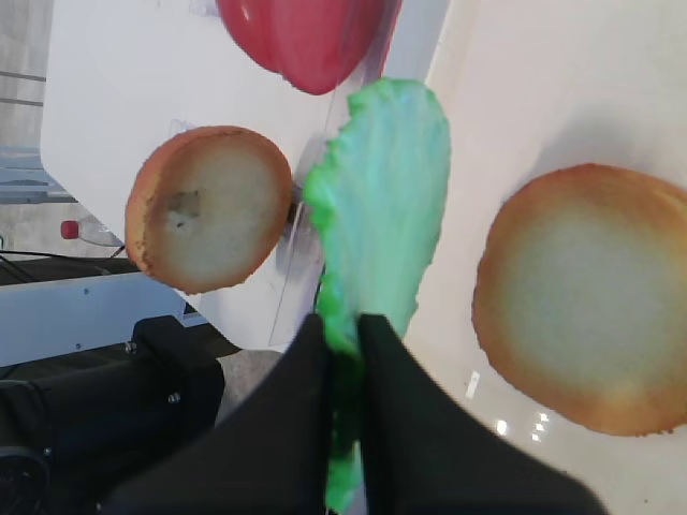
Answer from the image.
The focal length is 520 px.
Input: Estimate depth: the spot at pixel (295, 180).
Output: Approx. 0.334 m
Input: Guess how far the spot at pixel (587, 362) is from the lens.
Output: Approx. 0.192 m
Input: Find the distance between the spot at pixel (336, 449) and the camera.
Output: Approx. 0.110 m
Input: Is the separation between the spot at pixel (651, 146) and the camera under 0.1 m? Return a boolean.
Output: False
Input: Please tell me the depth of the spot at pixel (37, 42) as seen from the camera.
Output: Approx. 2.762 m
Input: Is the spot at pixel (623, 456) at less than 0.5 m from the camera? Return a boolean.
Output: True
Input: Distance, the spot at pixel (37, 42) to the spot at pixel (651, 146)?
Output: Approx. 3.254 m
